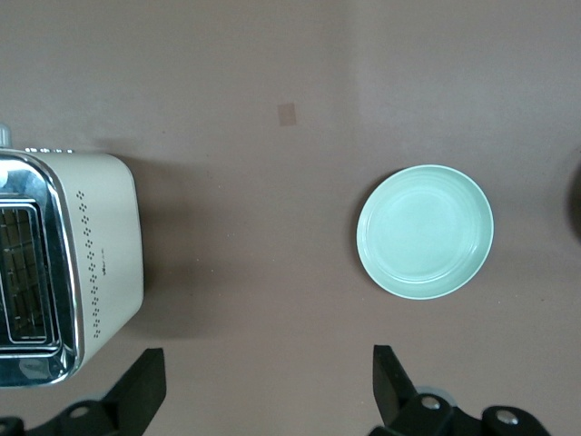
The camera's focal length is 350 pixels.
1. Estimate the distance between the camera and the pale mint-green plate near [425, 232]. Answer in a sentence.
As far as I can tell, the pale mint-green plate near [425, 232] is 20.5 in from the camera.
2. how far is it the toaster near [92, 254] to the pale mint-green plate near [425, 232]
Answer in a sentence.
The distance from the toaster near [92, 254] to the pale mint-green plate near [425, 232] is 17.3 in.
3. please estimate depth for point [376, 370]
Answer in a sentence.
The range from the camera to point [376, 370] is 5.6 in.
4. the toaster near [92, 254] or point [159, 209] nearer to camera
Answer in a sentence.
Between point [159, 209] and the toaster near [92, 254], the nearer to the camera turns out to be the toaster near [92, 254].
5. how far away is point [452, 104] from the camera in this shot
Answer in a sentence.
The camera is separated from point [452, 104] by 19.5 in.
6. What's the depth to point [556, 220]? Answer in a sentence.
The depth of point [556, 220] is 20.8 in.
